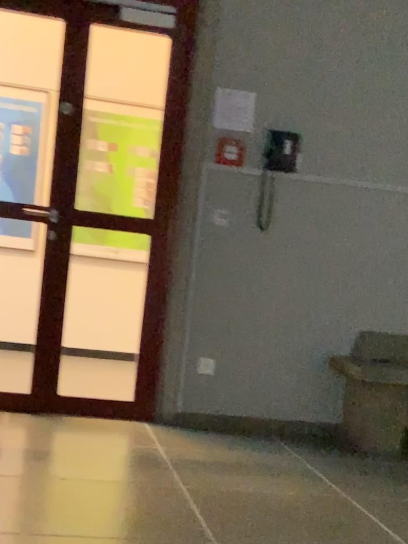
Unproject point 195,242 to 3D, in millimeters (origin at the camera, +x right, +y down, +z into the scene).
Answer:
(-44, -153, 4762)

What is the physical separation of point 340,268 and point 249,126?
0.92 m

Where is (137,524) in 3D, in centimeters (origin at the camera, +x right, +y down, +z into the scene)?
(-22, 83, 284)

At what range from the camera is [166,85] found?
4775mm

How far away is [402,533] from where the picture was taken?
3078 millimetres

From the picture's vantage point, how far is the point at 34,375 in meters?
4.68

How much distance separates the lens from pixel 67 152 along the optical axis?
4.66m

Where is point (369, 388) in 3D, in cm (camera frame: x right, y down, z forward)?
(86, 61, 455)

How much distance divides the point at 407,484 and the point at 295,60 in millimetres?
2322

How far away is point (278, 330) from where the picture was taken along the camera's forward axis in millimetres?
4855

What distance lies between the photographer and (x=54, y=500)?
3011 millimetres

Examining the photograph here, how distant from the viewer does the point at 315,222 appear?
4.87m

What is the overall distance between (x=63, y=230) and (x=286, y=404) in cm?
155

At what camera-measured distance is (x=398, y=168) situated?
495 centimetres

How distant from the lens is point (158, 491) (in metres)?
3.29
